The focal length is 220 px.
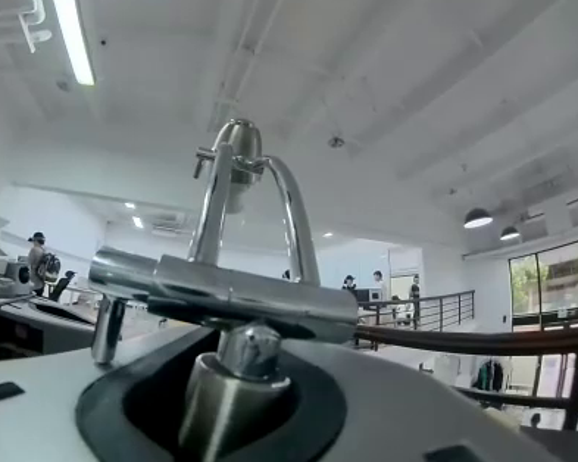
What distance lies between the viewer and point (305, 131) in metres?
3.389

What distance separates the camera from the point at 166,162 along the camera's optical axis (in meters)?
2.717

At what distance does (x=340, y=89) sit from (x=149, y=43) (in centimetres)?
239.2

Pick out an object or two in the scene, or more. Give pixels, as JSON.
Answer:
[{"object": "short post", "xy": [238, 392]}]

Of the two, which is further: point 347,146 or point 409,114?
point 347,146

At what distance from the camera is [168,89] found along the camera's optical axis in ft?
7.298

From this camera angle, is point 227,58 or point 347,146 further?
point 347,146

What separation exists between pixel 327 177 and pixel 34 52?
15.836 ft

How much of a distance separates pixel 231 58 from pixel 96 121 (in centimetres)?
228.4

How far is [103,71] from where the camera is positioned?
5.492ft

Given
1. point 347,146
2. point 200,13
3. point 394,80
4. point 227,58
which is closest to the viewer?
point 200,13

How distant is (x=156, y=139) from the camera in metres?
2.687

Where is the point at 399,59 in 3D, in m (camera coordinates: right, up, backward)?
(1.545, 2.075, -2.398)

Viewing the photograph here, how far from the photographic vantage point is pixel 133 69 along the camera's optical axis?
1.811m

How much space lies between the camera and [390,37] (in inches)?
80.76

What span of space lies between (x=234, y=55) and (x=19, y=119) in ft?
11.831

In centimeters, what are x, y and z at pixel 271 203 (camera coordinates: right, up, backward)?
(-27.1, 43.4, -356.4)

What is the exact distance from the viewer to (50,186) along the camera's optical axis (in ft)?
5.884
